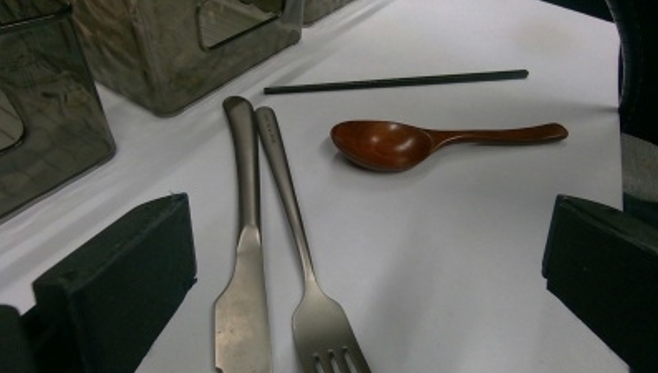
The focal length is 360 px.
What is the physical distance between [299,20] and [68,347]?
28.7cm

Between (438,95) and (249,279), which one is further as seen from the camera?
(438,95)

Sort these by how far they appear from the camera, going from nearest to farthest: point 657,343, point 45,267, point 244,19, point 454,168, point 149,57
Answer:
point 657,343, point 45,267, point 149,57, point 454,168, point 244,19

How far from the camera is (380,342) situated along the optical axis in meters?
0.149

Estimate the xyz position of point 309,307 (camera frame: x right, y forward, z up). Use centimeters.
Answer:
(-0.8, 15.4, -5.2)

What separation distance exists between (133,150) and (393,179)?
0.489 feet

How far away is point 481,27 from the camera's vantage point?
0.384 m

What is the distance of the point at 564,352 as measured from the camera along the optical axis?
0.156m

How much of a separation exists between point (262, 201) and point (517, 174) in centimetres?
16.4

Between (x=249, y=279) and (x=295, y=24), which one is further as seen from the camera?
(x=295, y=24)

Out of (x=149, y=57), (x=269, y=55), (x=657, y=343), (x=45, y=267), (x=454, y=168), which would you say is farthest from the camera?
(x=269, y=55)

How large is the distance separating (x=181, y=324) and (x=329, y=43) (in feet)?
0.833

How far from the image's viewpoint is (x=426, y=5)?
1.328 ft

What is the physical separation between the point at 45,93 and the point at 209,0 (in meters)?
0.099

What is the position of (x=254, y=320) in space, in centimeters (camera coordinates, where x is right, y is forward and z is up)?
(-3.0, 14.8, -5.5)

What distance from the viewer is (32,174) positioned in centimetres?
16.5

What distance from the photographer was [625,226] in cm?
6.5

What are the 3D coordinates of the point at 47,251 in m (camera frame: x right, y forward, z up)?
(-0.122, 0.157, -0.028)

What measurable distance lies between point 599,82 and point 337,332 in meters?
0.356

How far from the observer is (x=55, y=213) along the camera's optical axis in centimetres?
17.0

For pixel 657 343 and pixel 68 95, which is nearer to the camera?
pixel 657 343

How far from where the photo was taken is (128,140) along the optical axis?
0.207 m

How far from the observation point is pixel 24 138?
0.508ft
